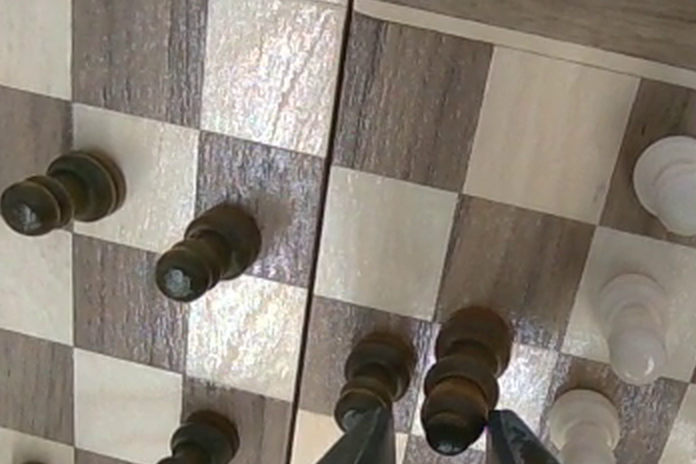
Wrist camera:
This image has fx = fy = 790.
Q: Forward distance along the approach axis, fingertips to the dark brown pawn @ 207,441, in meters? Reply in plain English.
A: Depth-wise, along the approach, the dark brown pawn @ 207,441 lies in front of the fingers by 0.022 meters.
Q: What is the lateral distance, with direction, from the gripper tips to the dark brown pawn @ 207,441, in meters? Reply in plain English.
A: The left/right displacement of the dark brown pawn @ 207,441 relative to the tool tip is 0.056 meters to the left.
